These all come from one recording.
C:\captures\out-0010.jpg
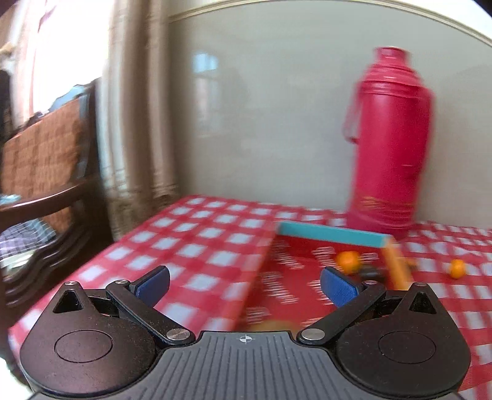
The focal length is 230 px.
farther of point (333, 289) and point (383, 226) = Point (383, 226)
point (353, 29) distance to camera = 14.3 inches
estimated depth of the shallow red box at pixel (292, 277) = 11.7 inches
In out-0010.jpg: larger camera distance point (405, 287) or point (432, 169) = Point (432, 169)
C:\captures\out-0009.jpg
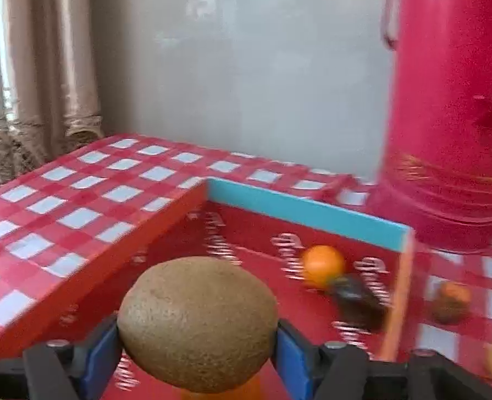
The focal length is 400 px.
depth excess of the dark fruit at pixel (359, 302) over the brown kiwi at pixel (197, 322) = 5.5 inches
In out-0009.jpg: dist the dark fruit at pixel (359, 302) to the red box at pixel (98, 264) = 6.4 inches
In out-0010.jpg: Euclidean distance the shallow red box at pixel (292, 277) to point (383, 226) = 8.2 inches
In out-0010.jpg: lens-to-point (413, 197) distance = 13.2 inches
